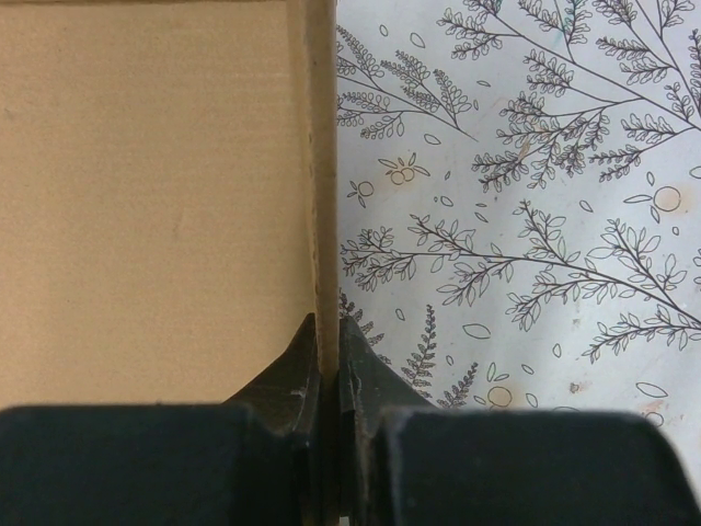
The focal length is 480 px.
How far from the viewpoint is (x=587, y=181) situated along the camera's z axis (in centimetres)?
17.5

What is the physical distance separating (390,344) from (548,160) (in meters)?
0.090

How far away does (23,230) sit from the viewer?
14.6 cm

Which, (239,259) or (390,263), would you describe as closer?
(239,259)

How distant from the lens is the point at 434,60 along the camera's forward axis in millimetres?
178

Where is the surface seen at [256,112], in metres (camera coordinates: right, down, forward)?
(-0.027, -0.043, 0.136)

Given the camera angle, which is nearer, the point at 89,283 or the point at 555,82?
the point at 89,283

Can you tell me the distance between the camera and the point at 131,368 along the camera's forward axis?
6.48 inches

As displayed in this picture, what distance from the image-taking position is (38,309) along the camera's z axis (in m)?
0.156

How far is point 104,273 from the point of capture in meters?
0.152

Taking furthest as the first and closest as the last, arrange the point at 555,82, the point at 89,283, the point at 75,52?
the point at 555,82
the point at 89,283
the point at 75,52

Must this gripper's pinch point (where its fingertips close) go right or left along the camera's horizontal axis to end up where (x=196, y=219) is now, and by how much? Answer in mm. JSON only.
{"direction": "left", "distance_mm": 42}

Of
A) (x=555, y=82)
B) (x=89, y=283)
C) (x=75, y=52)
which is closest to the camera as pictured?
(x=75, y=52)

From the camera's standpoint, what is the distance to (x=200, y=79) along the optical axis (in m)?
0.132

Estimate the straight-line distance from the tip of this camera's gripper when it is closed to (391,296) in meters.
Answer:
0.043

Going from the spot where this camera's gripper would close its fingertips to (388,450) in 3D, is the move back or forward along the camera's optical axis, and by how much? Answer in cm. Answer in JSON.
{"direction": "back", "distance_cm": 11.6}

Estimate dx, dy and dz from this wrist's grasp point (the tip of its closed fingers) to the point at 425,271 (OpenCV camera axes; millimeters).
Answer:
(35, -17, 34)

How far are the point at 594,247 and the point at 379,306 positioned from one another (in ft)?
0.269

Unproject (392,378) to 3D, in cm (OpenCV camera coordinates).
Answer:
(0.8, 2.3, 9.3)

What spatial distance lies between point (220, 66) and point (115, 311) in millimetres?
87

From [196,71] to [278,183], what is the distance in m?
0.038

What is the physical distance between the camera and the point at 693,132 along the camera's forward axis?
0.561 ft

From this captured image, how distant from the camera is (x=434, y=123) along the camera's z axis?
17.9 cm

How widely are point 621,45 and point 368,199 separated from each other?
0.105 metres

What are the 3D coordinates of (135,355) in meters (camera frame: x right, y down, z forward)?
(-0.076, 0.032, 0.163)

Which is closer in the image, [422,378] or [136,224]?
[136,224]

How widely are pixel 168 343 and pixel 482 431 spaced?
14.8 cm
